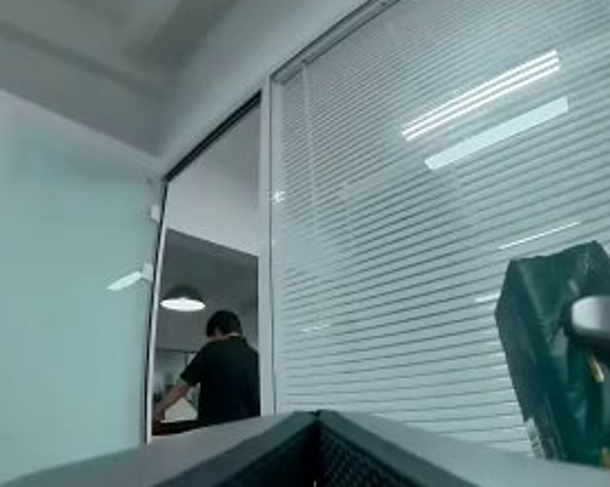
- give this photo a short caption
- person seen through an open doorway
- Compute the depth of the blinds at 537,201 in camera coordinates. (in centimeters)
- 56.8 centimetres
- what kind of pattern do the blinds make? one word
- stripes
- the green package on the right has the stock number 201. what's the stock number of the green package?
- its stock number is 201.
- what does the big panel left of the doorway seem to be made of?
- it looks like frosted glass.
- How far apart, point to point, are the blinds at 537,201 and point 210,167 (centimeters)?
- 220.8 centimetres
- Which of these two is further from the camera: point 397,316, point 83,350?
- point 83,350
